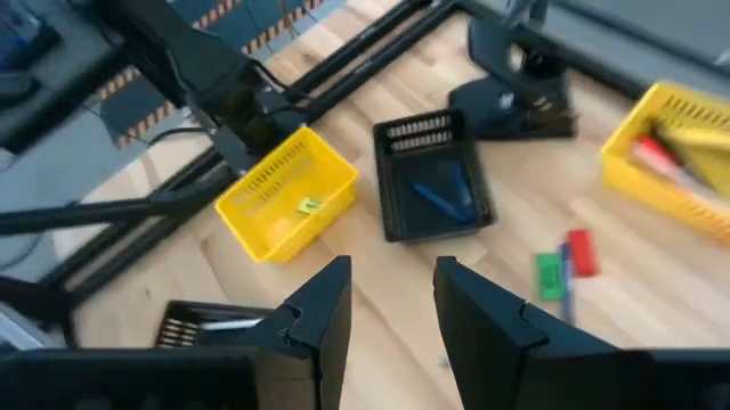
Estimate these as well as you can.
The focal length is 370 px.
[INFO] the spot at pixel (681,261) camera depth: 35.4 cm
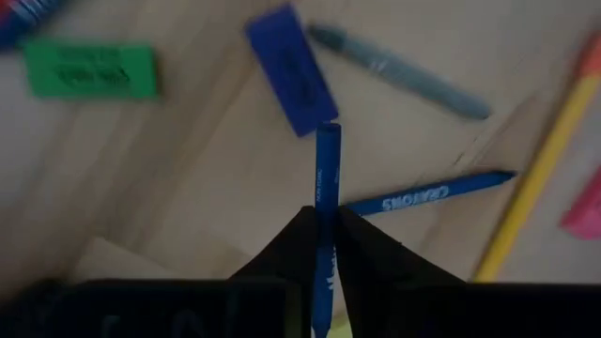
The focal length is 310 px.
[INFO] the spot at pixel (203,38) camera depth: 12.0 cm
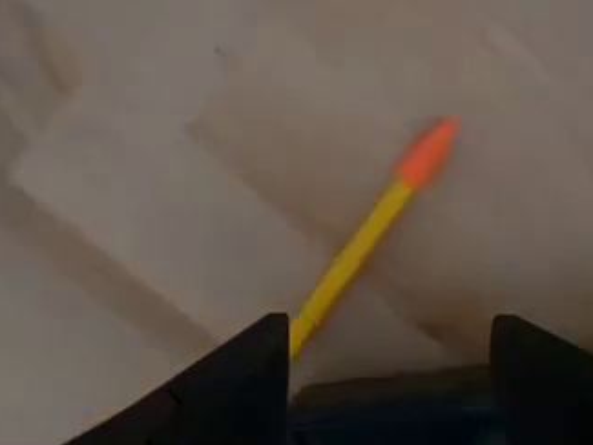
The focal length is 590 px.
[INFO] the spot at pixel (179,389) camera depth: 7.5 cm
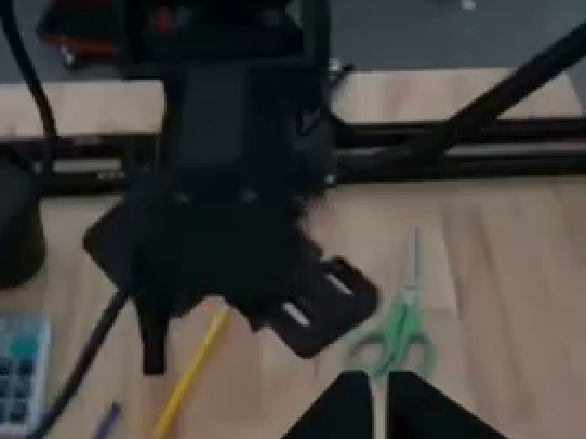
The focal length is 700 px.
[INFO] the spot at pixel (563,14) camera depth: 243.9 cm
